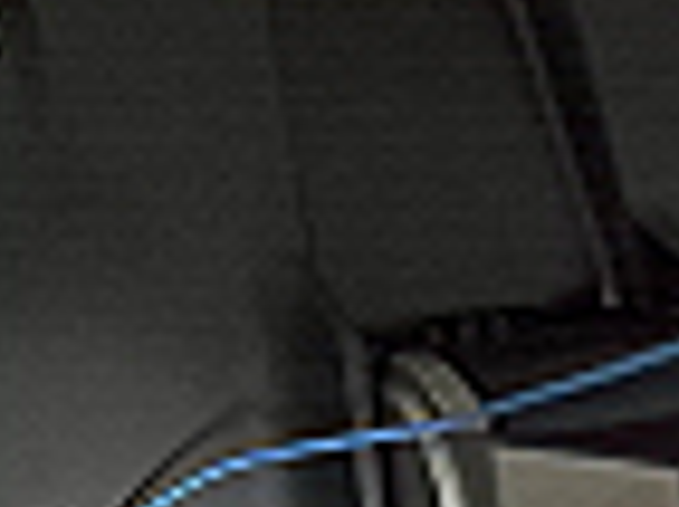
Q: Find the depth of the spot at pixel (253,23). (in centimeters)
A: 45.2 cm
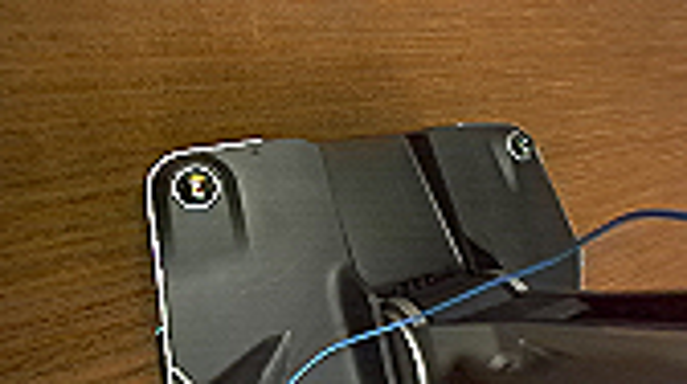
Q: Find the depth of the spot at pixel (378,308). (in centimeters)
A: 42.8 cm
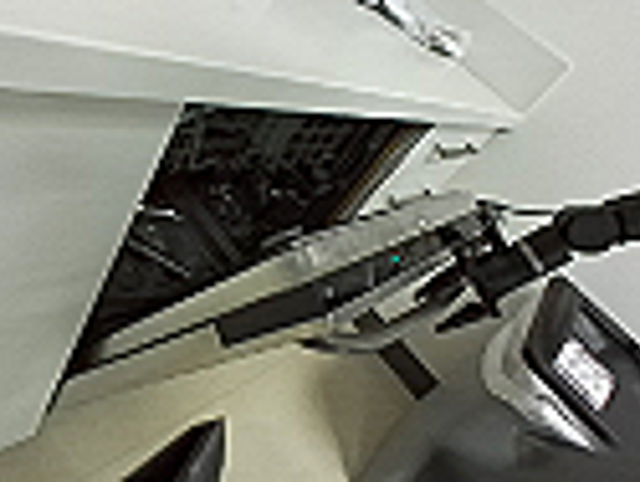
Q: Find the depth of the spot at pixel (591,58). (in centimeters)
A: 122.7 cm
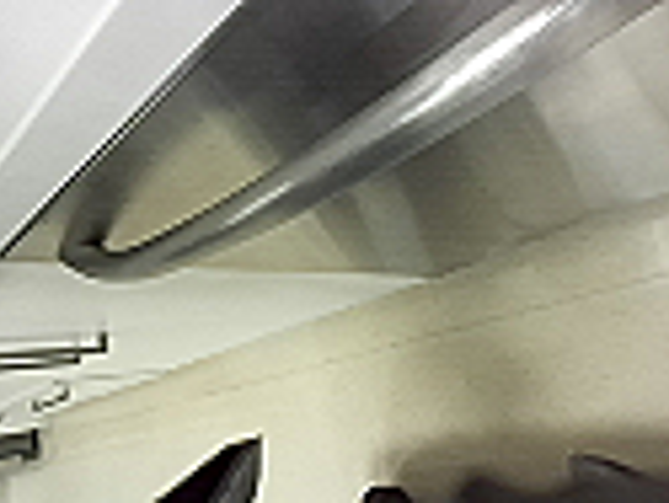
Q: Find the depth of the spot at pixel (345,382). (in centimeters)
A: 116.4 cm
